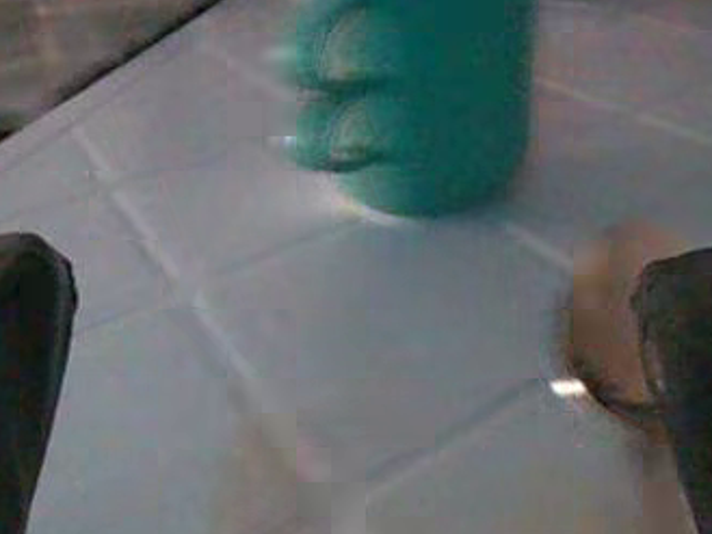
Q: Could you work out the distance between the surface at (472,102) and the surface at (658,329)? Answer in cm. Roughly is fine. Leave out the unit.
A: 19
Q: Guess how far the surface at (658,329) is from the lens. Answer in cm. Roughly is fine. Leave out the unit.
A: 10
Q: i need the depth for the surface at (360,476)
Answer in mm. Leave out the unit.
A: 194
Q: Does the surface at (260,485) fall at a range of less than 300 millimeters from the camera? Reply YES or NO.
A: YES
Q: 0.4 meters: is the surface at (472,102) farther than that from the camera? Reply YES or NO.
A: NO
